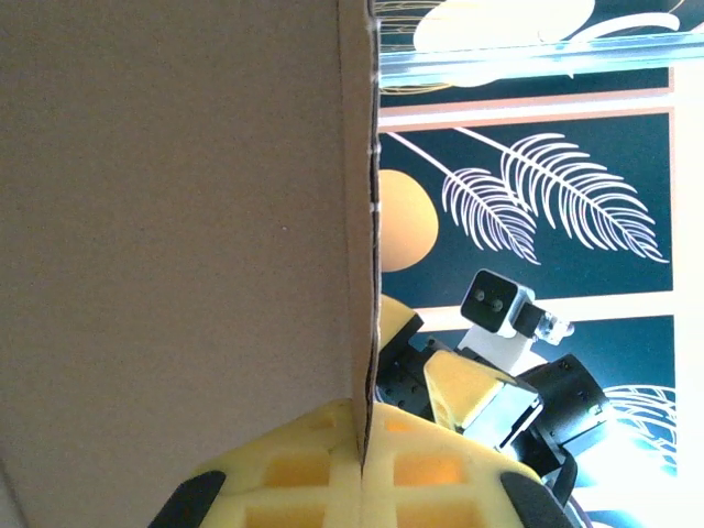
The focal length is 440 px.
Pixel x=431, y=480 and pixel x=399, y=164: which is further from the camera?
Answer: pixel x=399, y=164
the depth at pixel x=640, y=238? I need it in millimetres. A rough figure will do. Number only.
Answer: 757
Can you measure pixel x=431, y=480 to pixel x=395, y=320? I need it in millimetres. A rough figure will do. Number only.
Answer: 269
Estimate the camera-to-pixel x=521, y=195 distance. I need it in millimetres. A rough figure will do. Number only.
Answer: 753
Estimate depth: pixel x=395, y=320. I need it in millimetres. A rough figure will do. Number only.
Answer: 341
